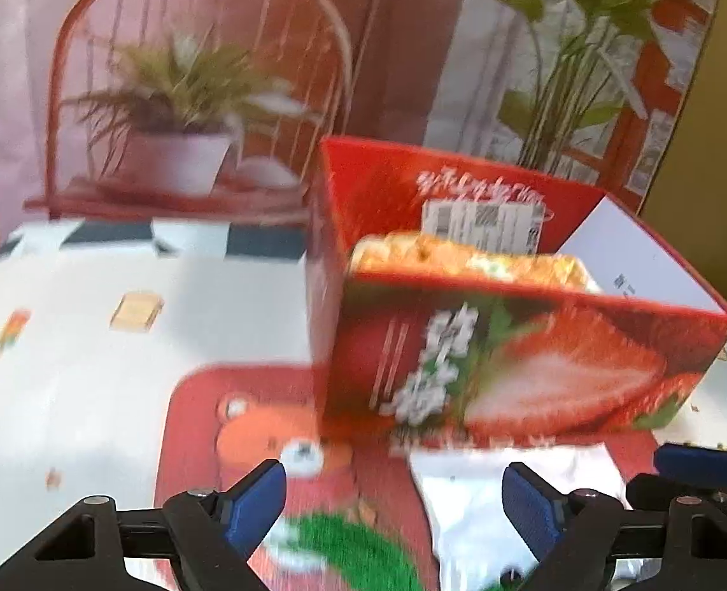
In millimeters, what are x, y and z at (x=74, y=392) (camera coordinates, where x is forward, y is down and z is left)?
(288, 62, 207)

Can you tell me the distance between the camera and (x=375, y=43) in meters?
0.538

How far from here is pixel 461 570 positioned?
221 mm

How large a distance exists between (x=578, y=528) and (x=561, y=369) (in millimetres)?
222

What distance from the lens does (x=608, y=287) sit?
0.414 metres

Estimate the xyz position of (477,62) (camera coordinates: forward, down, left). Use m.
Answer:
(0.563, -0.312, -0.144)

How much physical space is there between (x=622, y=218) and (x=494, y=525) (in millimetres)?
339

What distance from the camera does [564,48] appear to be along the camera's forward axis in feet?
1.803

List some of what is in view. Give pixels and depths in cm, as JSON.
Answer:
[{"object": "orange floral cloth", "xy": [466, 262], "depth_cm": 36.2}, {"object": "red mat", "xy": [211, 411], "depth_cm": 30.0}, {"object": "white tablecloth", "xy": [84, 373], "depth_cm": 30.5}, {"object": "red strawberry-print box", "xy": [529, 367], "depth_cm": 27.5}]

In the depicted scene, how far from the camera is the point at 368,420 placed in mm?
287

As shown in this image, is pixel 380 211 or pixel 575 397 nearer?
pixel 575 397

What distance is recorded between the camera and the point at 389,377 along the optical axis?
0.876 ft

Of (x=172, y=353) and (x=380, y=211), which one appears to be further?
(x=380, y=211)

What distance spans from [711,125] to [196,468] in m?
0.826

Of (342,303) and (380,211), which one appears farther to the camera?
(380,211)

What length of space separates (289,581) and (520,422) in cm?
18.7

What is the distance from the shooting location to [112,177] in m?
0.590

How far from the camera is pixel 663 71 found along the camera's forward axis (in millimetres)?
561
